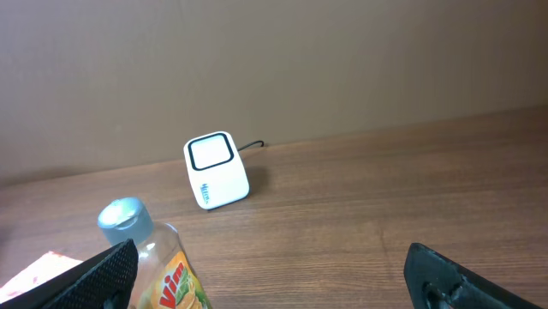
Within the camera frame, is the white barcode scanner situated up or down from the bottle? Up
The white barcode scanner is where the bottle needs to go. Does it have to move closer to the camera or farther from the camera? Farther
Based on the image, should the gripper go right or left to line up with the white barcode scanner? Left
Which lateral side of the bottle, as seen in the photo, are the fingertips on? Right
